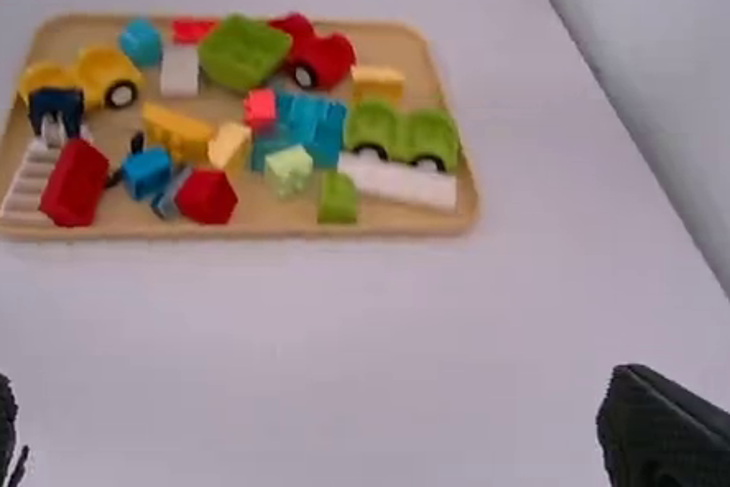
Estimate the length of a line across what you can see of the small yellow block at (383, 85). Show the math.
Actual span ≈ 4.7 cm
Edge pixels: (351, 82), (404, 87)
Span in the image = √((404 − 351)² + (87 − 82)²) = 53 px
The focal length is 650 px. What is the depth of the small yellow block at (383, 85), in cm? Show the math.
Depth = focal length × actual span / span in the image = 650 × 4.7 / 53 = 57.6 cm
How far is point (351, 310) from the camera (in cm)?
44.7
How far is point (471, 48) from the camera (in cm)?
67.3
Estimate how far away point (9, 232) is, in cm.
45.0
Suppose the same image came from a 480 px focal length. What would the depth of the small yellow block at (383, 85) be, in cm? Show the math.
Depth = focal length × actual span / span in the image = 480 × 4.7 / 53 = 42.6 cm
